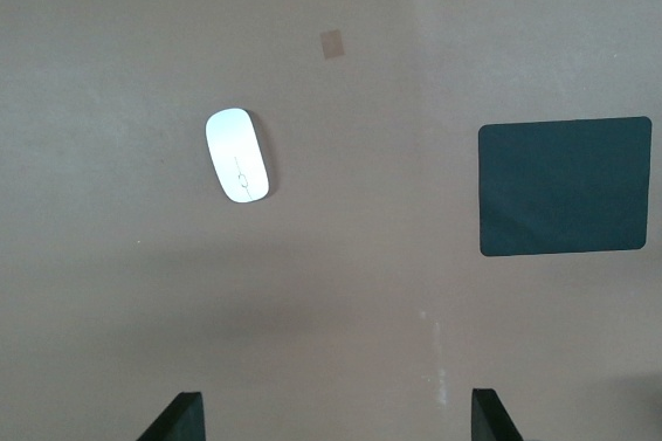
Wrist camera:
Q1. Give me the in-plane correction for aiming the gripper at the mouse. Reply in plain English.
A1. Pointing the fingers straight at the mouse calls for a shift of 14.7 cm left and 11.5 cm up.

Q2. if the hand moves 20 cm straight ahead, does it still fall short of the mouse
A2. Yep.

